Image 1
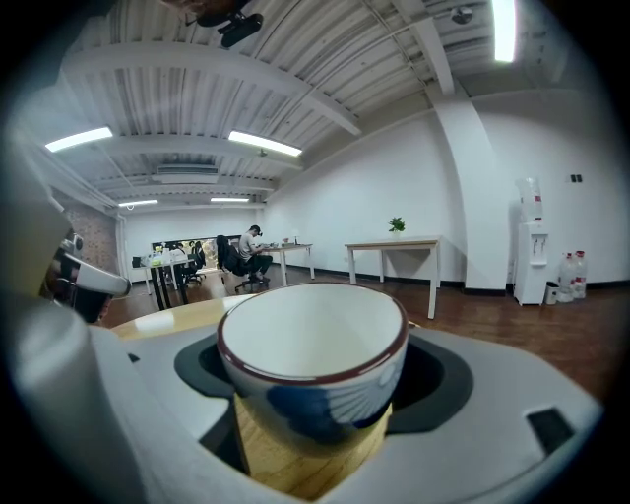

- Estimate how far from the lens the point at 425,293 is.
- around 1.74 m
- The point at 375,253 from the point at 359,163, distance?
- around 1.69 m
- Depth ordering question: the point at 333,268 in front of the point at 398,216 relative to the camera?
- no
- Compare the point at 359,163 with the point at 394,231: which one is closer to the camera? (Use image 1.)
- the point at 394,231
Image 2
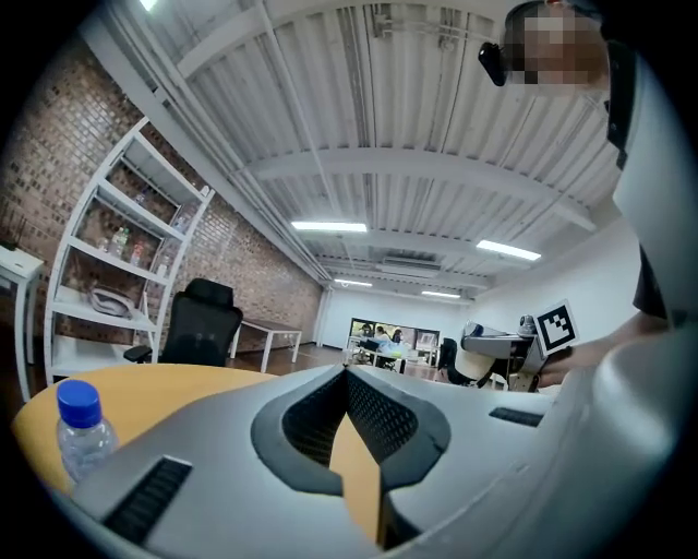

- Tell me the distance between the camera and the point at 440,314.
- around 5.07 m
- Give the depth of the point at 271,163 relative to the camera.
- around 1.87 m
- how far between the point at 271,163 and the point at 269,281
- around 2.37 m
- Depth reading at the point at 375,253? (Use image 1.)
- around 2.58 m
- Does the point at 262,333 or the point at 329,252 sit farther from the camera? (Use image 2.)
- the point at 329,252
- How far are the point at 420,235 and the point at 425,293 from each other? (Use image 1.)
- around 0.85 m
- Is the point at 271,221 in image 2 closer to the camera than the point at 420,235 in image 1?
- no
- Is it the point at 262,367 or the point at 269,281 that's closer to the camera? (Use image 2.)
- the point at 262,367
